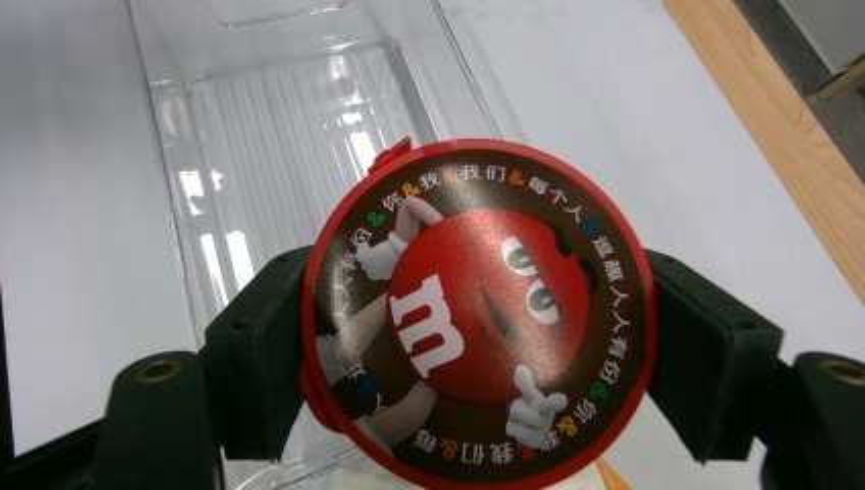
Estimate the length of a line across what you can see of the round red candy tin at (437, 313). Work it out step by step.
Physical span ≈ 6.4 cm
Edge pixels: (302, 313), (653, 313)
Span in the image = 653 - 302 = 351 px
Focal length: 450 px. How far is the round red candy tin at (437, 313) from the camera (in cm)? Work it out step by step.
Distance = focal length · physical span / span in the image = 450 · 6.4 / 351 = 8.2 cm
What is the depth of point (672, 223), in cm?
30.2
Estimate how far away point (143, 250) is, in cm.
25.4
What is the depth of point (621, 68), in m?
0.345
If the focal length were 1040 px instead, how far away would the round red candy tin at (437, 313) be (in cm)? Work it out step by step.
Distance = focal length · physical span / span in the image = 1040 · 6.4 / 351 = 19.0 cm
